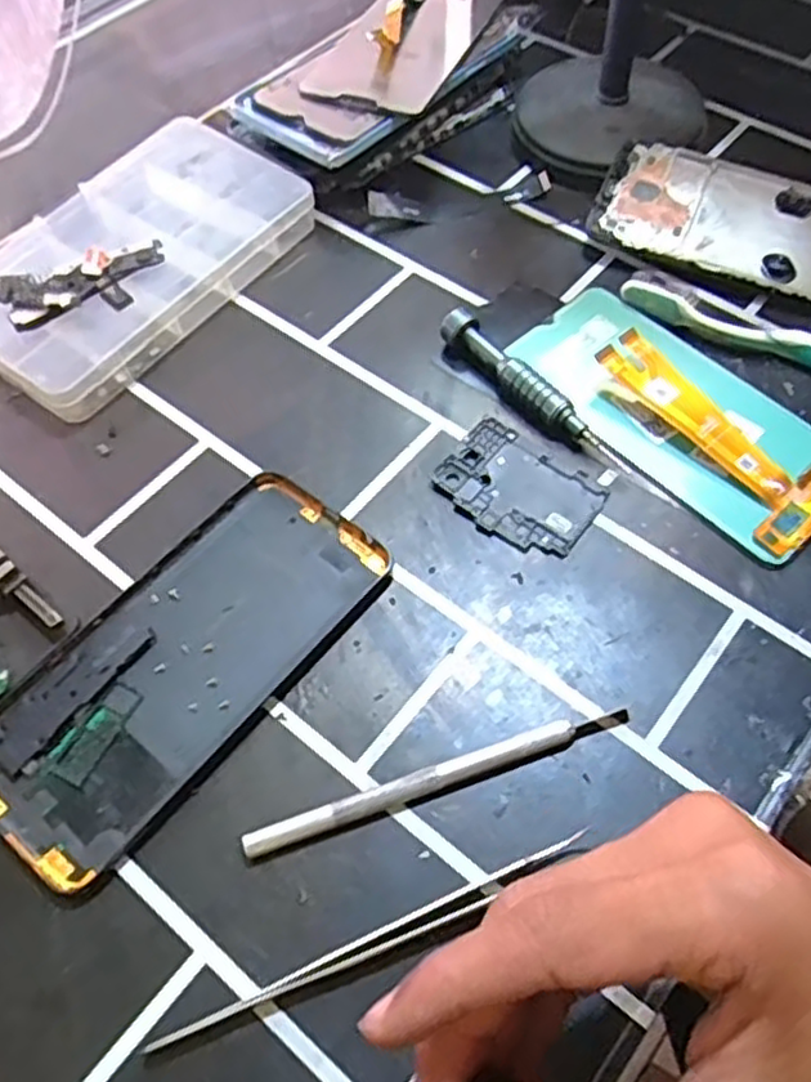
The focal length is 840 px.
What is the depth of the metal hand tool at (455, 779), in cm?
28.9
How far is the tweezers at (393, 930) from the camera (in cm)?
26.5
